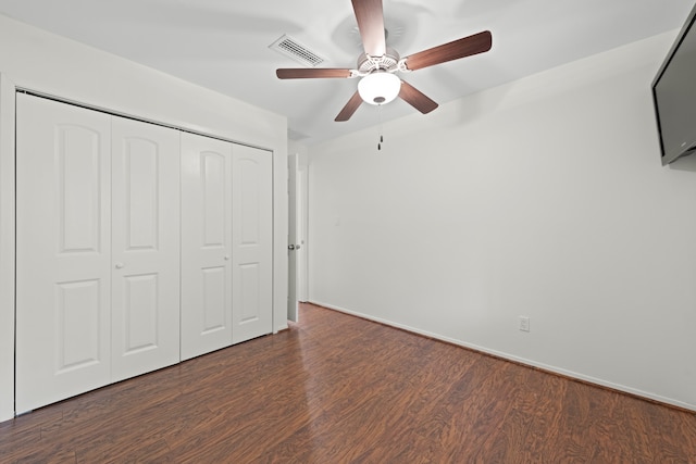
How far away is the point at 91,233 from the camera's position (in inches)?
79.7

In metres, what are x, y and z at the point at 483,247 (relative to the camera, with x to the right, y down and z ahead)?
(1.25, 0.14, 2.68)

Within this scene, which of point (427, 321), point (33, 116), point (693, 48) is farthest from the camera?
point (427, 321)

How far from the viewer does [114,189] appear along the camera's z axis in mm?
2113

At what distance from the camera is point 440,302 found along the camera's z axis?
2973 millimetres

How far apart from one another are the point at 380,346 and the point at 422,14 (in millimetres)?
2656

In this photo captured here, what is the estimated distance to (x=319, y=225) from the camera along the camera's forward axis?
4289 millimetres

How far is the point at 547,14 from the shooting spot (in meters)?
1.72

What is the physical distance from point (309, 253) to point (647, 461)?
3721mm

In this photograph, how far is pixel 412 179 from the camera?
3176 millimetres

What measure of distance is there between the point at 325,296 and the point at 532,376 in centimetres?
263

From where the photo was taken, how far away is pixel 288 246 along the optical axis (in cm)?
348

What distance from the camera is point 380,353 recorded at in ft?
8.77

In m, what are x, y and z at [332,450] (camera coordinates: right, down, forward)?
(-0.08, 1.14, 1.51)

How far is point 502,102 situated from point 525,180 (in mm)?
729

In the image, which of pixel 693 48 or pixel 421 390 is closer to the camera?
pixel 693 48

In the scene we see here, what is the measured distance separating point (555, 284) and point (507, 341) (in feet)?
2.11

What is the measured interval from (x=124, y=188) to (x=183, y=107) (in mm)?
836

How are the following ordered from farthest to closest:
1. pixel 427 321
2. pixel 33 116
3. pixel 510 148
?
1. pixel 427 321
2. pixel 510 148
3. pixel 33 116

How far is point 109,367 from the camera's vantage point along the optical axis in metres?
2.09

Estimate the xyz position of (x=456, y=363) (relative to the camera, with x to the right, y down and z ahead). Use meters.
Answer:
(0.93, 1.13, 2.48)

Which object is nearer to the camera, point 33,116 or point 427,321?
point 33,116

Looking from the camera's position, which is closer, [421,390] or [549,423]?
[549,423]
